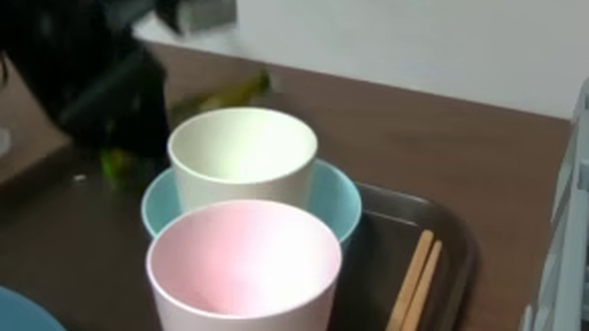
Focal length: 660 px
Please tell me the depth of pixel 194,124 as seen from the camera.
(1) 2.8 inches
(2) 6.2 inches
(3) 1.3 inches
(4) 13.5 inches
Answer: 4
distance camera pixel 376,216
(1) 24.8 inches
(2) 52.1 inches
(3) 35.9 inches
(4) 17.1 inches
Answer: 4
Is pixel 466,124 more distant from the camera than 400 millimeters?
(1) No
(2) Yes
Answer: 2
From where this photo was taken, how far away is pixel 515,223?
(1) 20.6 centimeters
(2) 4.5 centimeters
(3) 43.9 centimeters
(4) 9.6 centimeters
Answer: 3
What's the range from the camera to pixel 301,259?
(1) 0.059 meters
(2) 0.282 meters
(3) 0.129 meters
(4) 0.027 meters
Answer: 2
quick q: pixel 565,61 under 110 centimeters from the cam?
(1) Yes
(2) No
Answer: 1
